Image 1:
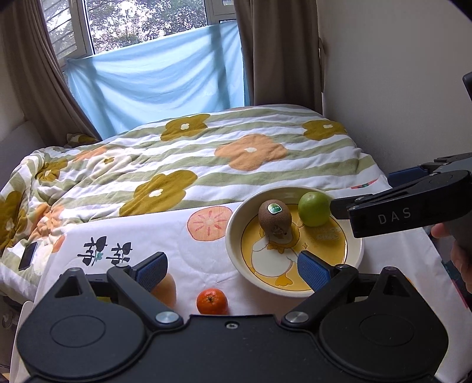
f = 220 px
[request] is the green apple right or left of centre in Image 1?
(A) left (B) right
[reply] (B)
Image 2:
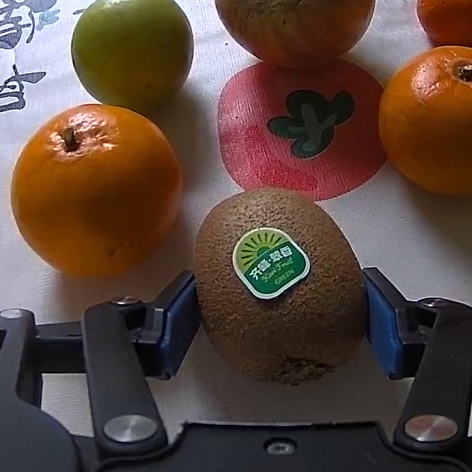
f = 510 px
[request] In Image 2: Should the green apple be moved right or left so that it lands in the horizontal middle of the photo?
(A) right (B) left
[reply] (A)
